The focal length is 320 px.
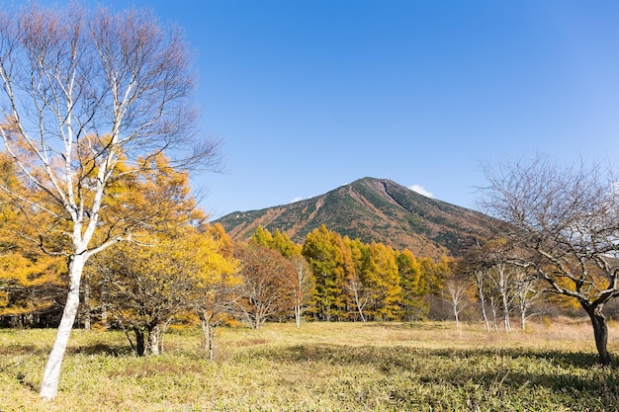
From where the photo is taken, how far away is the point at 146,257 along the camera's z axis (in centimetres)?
1234

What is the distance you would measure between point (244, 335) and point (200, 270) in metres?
14.4

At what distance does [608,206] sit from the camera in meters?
8.90

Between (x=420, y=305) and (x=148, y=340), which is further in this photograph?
(x=420, y=305)

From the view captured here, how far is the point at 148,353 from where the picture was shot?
1373 cm

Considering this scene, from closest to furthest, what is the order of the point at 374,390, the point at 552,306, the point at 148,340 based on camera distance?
the point at 374,390 → the point at 148,340 → the point at 552,306

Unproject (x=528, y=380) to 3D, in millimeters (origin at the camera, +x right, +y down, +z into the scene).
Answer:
(5041, 4028, 7379)

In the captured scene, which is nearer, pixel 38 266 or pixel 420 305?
pixel 38 266

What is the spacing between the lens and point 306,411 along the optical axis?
588 centimetres

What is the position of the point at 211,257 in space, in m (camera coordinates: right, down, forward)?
(-4.26, 2.22, 13.87)

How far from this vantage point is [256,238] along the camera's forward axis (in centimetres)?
5184

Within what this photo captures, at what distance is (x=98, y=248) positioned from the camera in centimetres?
697

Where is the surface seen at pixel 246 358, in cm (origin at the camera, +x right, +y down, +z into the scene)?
(-277, 673, 1416)

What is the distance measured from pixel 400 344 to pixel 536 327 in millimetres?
16872

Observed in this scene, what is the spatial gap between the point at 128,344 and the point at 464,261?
17.4 m

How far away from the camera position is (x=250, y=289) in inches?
1209

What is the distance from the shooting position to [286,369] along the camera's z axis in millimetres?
11547

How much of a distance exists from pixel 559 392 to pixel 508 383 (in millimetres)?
1073

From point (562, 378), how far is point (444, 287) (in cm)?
4194

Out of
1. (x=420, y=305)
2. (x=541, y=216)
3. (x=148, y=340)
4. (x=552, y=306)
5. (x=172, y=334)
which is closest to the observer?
(x=541, y=216)

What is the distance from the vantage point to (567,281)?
32.4 metres

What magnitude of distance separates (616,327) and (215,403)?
1124 inches

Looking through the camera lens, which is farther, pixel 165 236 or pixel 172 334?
pixel 172 334
